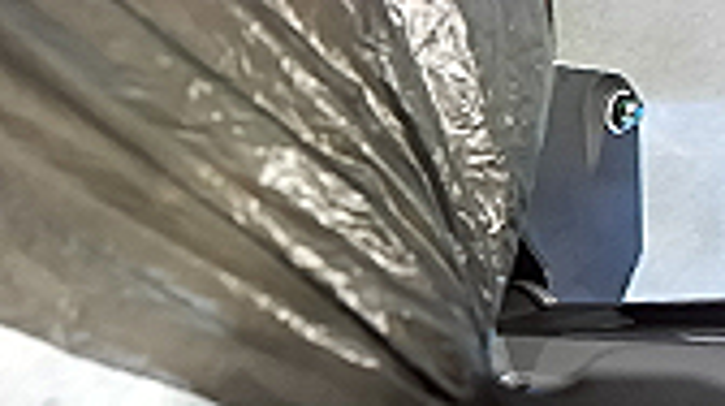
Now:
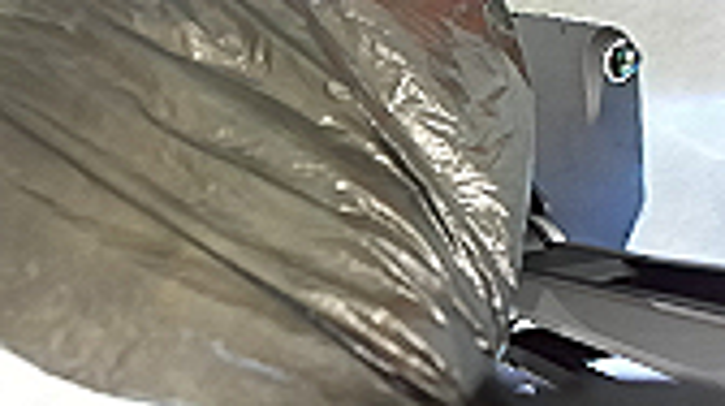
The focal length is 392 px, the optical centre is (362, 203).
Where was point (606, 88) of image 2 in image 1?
[606, 137]
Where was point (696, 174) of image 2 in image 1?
[679, 199]
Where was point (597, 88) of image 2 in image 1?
[598, 136]
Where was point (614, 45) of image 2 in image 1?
[618, 93]
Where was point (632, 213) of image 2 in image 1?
[628, 267]
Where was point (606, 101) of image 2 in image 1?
[606, 151]
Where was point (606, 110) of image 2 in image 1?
[606, 161]
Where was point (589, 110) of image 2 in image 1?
[589, 160]
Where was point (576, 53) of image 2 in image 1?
[578, 103]
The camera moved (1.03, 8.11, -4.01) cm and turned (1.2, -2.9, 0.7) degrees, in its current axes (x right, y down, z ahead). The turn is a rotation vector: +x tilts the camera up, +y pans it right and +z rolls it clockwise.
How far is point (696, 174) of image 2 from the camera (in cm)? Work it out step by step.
Match in image 1: (679, 199)
Lens distortion: small
Without the rotation = (679, 199) rotated by (-1.2, 2.9, -0.7) degrees = (713, 203)
Parallax in y = 203 - 174 = 29 px
Pixels from centre = 203 - 203 = 0 px
Depth = (focal length × move down - pixels from centre × move ahead) / parallax = (392 × 8.11 - 0 × (-4.01)) / 29 = (3179.12 - 0) / 29 = 3179.12 / 29 = 109.6 cm
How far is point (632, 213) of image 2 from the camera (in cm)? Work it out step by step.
Match in image 1: (628, 267)
Lens distortion: small
Without the rotation = (628, 267) rotated by (-1.2, 2.9, -0.7) degrees = (660, 274)
Parallax in y = 274 - 213 = 61 px
Pixels from centre = 274 - 203 = 71 px
Depth = (focal length × move down - pixels from centre × move ahead) / parallax = (392 × 8.11 - 71 × (-4.01)) / 61 = (3179.12 - (-284.71)) / 61 = 3463.83 / 61 = 56.8 cm
